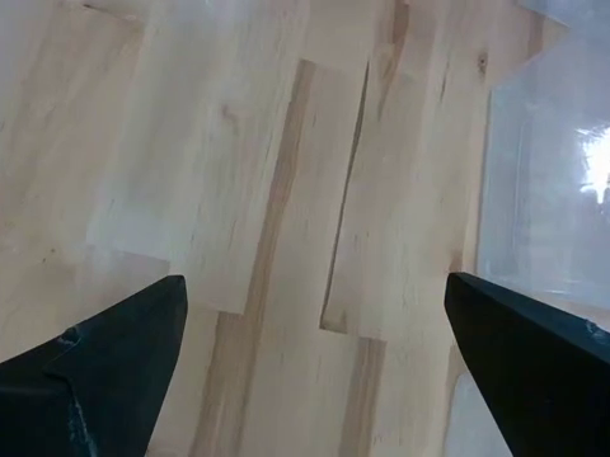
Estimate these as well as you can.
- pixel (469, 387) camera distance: 0.260 m
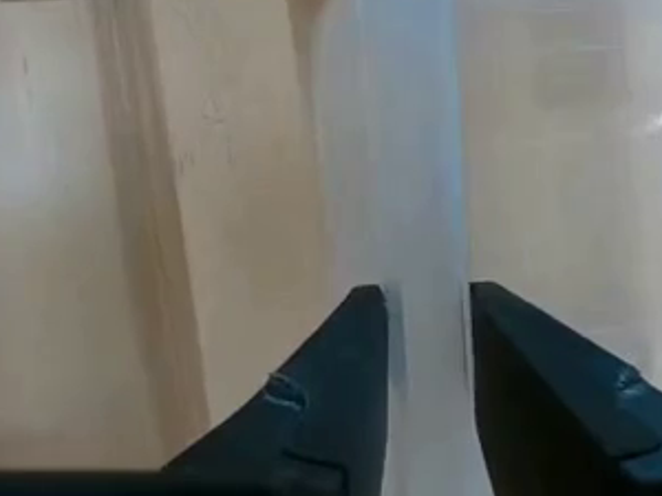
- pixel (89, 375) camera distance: 0.236 m
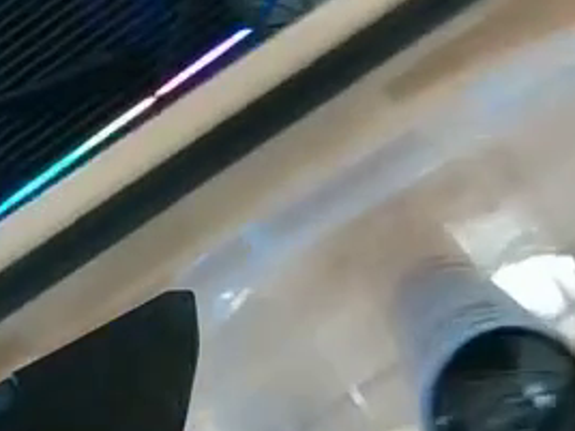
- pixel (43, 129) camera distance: 0.704 m
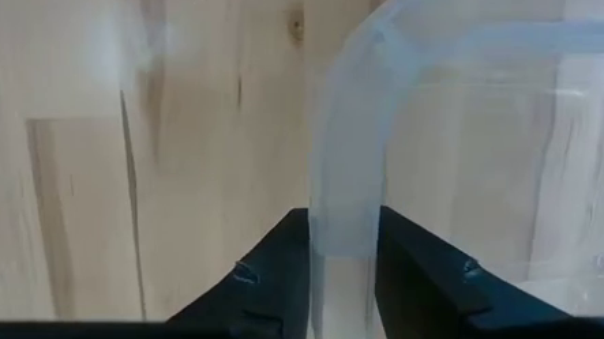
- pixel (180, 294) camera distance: 0.245 m
